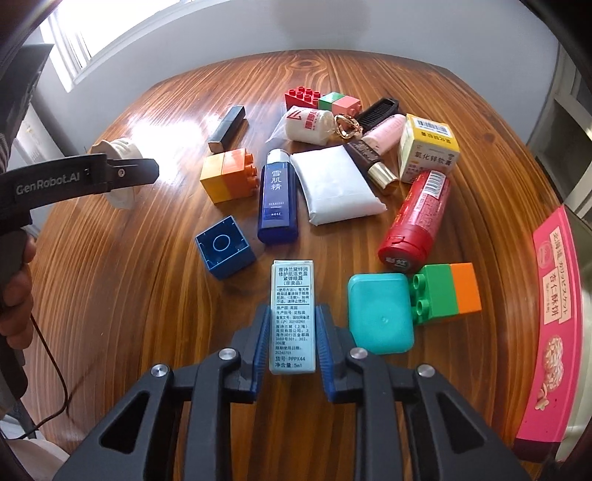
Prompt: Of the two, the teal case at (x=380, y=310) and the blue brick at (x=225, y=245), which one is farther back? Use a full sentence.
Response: Between the blue brick at (x=225, y=245) and the teal case at (x=380, y=310), the one that lies farther from the camera is the blue brick.

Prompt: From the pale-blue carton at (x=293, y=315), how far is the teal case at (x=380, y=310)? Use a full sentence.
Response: A string stretched from the pale-blue carton at (x=293, y=315) to the teal case at (x=380, y=310) would measure 51 mm.

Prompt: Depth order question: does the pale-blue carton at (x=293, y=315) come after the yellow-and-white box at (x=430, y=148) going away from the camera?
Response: No

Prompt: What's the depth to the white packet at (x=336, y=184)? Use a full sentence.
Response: As far as I can tell, the white packet at (x=336, y=184) is 166 mm from the camera.

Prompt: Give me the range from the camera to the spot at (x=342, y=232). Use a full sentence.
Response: As far as I can tell, the spot at (x=342, y=232) is 167 mm from the camera.

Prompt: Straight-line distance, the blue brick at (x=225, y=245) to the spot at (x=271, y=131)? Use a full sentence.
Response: The estimated distance from the spot at (x=271, y=131) to the blue brick at (x=225, y=245) is 161 mm.

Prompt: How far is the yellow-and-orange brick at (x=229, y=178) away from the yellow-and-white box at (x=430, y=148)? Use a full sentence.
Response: The yellow-and-white box at (x=430, y=148) lies at a distance from the yellow-and-orange brick at (x=229, y=178) of about 163 mm.

